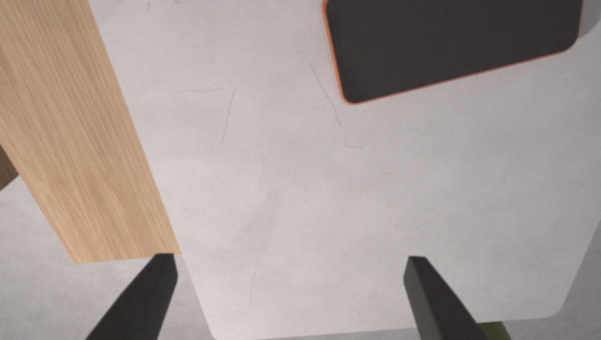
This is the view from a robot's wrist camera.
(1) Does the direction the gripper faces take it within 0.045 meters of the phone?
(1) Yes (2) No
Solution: 2
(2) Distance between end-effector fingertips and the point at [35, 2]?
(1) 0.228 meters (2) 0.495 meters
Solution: 1
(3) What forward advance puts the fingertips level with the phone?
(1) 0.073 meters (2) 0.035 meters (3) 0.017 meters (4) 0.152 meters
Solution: 4
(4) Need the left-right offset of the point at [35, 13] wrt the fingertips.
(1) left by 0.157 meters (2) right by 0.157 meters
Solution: 1
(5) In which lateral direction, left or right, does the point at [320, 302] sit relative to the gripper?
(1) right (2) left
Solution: 1
